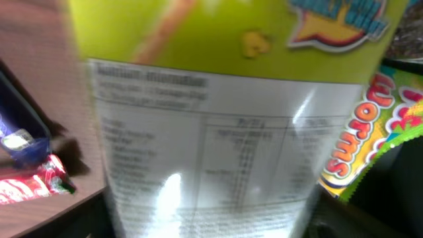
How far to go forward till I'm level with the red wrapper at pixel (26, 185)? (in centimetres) 5.4 cm in the pointing direction.
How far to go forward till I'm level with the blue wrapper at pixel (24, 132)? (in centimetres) 6.0 cm in the pointing direction.
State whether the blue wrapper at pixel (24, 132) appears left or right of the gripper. Left, that's it.
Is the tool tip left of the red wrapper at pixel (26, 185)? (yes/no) No
